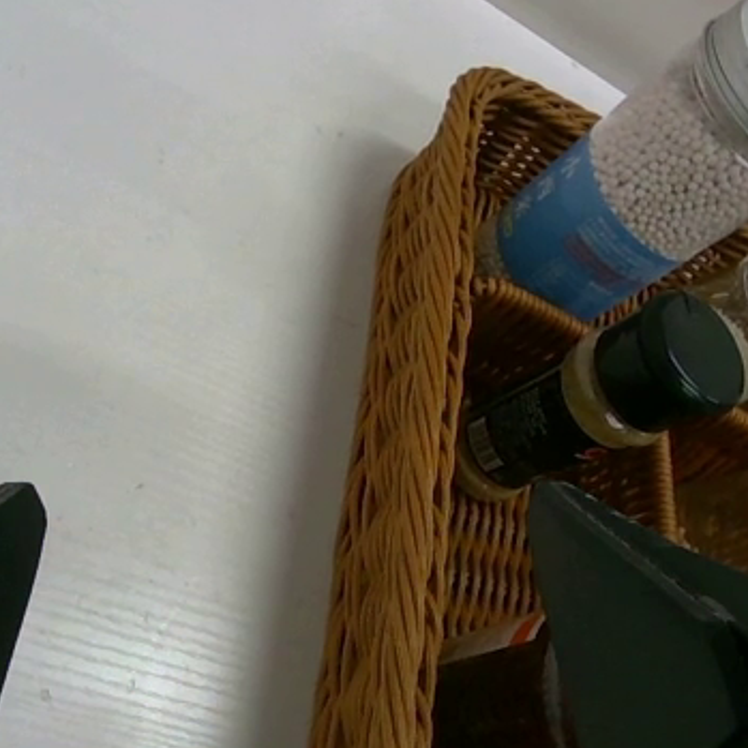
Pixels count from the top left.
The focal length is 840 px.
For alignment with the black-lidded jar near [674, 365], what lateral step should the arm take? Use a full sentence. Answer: The arm's lateral step to align the jaws with the black-lidded jar near [674, 365] is 10.9 cm to the right.
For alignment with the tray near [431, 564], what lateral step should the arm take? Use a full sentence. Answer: The arm's lateral step to align the jaws with the tray near [431, 564] is 4.0 cm to the right.
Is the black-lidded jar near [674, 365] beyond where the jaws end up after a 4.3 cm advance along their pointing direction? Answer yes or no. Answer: yes
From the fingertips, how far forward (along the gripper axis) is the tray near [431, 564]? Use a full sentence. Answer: Looking down the gripper's axis, the fingertips are behind the tray near [431, 564] by 3.5 cm.
